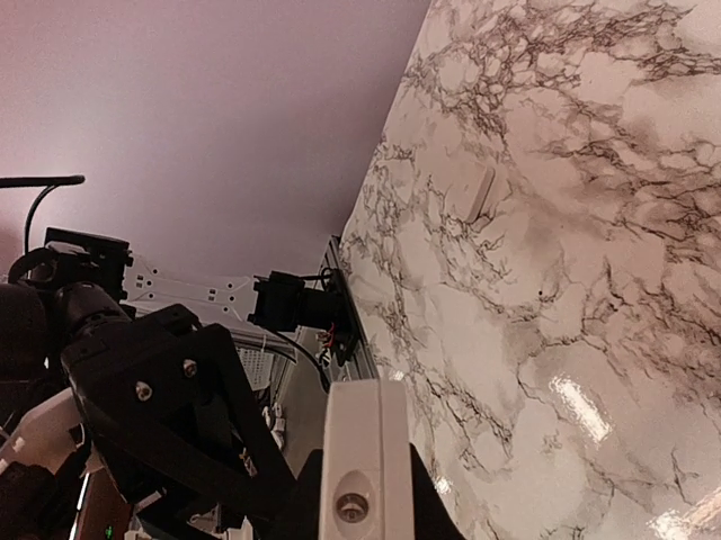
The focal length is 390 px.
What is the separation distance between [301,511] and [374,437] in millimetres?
21

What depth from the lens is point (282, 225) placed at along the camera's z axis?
76.8cm

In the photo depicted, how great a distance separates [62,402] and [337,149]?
65.9cm

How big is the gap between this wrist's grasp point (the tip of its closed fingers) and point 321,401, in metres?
0.57

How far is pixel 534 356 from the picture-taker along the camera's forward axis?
0.766 feet

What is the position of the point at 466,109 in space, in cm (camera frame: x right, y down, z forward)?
(12.4, -17.0, 38.2)

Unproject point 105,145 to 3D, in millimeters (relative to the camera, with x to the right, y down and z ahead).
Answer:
(-475, -235, 620)

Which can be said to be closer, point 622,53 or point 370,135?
point 622,53

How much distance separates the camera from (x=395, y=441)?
69 millimetres

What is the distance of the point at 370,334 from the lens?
50.3cm

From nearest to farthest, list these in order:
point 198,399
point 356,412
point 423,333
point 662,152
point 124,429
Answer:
point 356,412 → point 124,429 → point 198,399 → point 662,152 → point 423,333

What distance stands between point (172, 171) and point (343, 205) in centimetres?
34.3

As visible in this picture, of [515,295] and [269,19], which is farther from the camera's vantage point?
[269,19]

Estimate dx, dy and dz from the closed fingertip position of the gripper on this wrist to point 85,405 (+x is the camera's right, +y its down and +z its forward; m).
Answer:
(-0.091, -0.005, 0.009)

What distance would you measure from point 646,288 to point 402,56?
0.62 metres

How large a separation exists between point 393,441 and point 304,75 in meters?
0.69

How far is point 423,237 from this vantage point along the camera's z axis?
1.395 ft

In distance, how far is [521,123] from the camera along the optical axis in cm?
29.2

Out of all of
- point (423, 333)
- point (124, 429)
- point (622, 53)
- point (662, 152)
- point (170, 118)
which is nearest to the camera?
point (124, 429)

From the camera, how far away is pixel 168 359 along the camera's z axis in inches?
5.03

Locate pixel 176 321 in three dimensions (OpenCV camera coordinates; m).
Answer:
(-0.074, 0.023, 0.150)

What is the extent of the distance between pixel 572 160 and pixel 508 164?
7.4 cm

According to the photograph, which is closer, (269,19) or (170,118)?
(269,19)

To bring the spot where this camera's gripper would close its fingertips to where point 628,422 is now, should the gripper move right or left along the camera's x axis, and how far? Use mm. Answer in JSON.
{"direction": "right", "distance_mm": 140}

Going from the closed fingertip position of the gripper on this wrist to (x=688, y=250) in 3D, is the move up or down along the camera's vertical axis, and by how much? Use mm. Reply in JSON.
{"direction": "up", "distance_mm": 60}

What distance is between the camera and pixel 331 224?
0.78 metres

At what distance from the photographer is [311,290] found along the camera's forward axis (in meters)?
0.60
